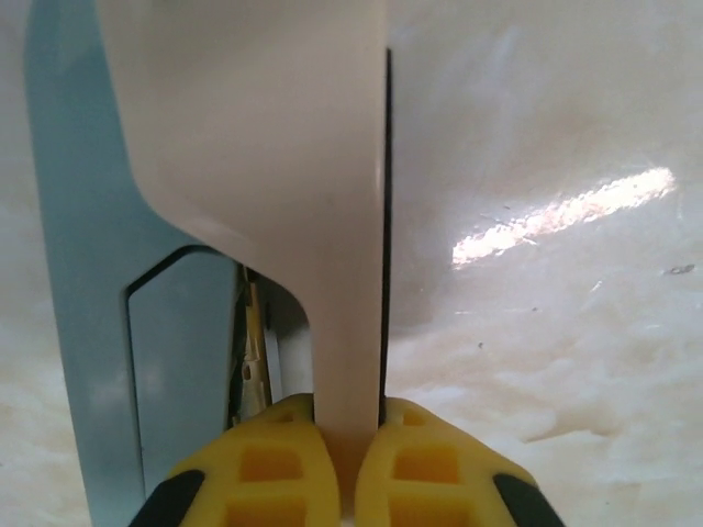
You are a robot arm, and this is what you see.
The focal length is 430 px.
> Give me the depth of point column 669, row 98.
Options: 50.8 centimetres | 8.9 centimetres | 15.9 centimetres | 28.4 centimetres
8.9 centimetres
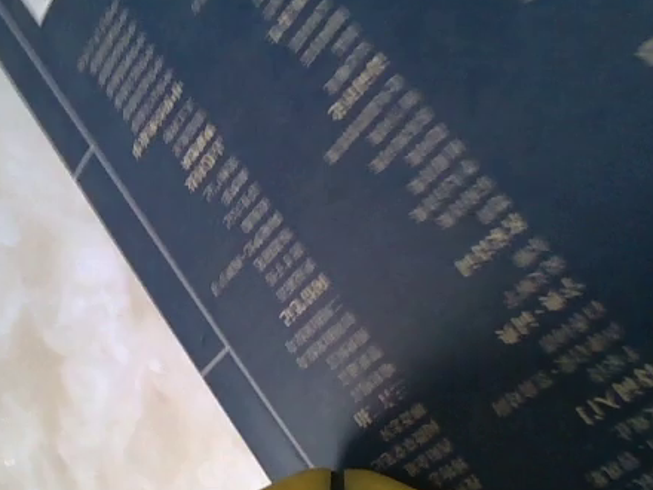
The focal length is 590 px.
> Give me the depth of point column 349, row 67.
Options: 9.0 centimetres | 16.8 centimetres | 2.6 centimetres | 4.8 centimetres
9.0 centimetres
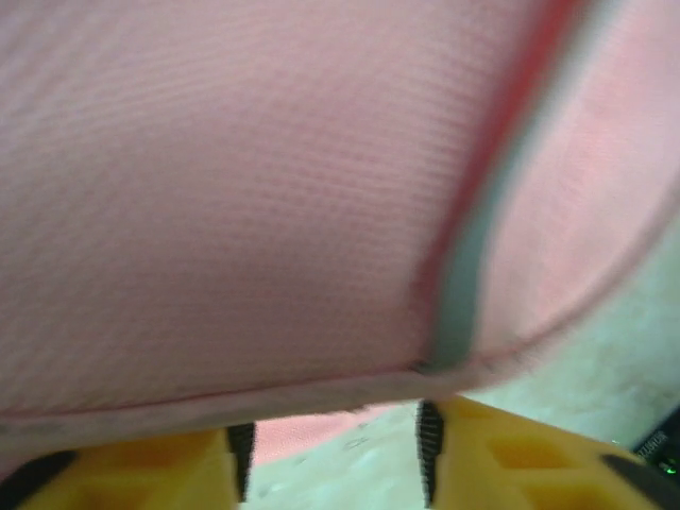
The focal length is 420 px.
> Give me the depth of point column 634, row 367.
Options: 13.5 centimetres | 27.3 centimetres
27.3 centimetres
